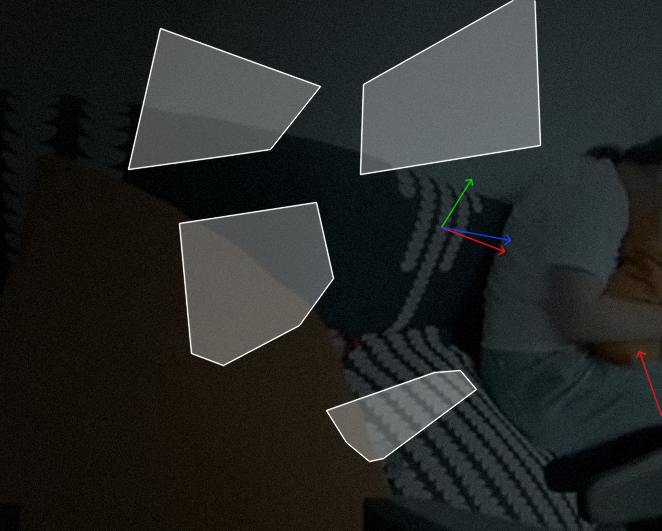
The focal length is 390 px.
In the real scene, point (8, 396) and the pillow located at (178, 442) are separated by 8.9 centimetres, point to point.
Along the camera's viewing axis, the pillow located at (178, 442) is 16.1 centimetres out.
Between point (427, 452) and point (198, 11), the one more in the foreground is point (198, 11).
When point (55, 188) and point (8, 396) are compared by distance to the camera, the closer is point (8, 396).
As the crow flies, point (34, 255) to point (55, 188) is 8.2 centimetres.
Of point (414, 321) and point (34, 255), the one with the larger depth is point (414, 321).
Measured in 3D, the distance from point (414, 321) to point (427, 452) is 32.1 centimetres.
